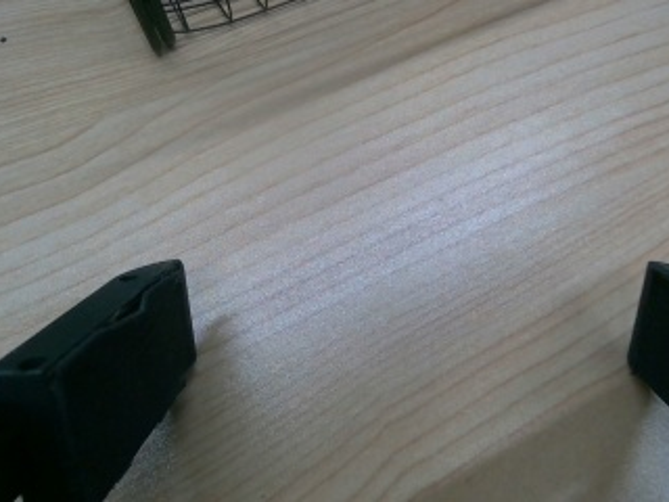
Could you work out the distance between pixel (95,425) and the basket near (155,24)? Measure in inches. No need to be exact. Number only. 5
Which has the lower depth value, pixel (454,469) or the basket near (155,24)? pixel (454,469)
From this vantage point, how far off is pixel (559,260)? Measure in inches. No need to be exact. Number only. 4
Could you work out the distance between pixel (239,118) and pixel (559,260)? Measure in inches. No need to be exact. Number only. 4
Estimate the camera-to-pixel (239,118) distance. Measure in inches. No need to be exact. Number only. 5
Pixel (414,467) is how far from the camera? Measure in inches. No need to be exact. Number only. 3
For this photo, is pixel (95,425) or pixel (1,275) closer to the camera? pixel (95,425)
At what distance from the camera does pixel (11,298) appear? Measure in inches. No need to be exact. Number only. 4
